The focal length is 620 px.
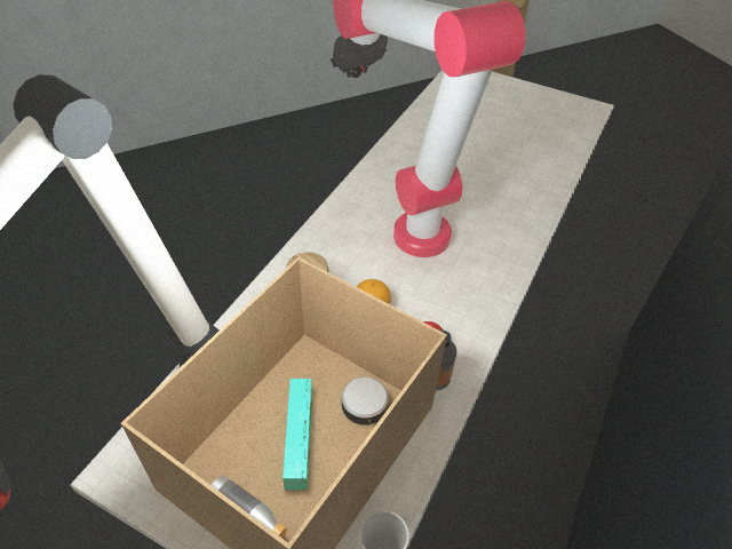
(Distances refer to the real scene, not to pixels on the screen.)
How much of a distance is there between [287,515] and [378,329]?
13.28 inches

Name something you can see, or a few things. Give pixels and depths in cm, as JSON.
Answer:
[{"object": "can", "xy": [364, 400], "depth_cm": 110.5}, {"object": "box", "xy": [297, 436], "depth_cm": 104.3}]

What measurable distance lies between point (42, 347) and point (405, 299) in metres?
1.646

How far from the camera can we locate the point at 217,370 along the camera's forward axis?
3.326 feet

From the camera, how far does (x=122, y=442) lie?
42.47 inches

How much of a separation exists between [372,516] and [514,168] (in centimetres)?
104.3

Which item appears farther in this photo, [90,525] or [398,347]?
[90,525]

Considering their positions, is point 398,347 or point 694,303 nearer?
point 398,347

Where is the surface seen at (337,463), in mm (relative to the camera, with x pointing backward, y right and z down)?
(-1059, -48, 325)

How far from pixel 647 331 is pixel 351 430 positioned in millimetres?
1276

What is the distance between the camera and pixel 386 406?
1.103 meters

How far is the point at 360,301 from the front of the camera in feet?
3.461

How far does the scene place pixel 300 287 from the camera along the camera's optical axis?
1.138m

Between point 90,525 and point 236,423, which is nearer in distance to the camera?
point 236,423

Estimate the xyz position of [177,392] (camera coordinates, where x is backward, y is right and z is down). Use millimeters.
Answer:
(-941, -287, 181)

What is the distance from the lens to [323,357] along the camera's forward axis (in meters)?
1.209

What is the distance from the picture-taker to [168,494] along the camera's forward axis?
981 mm

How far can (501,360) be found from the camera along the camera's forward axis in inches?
91.65
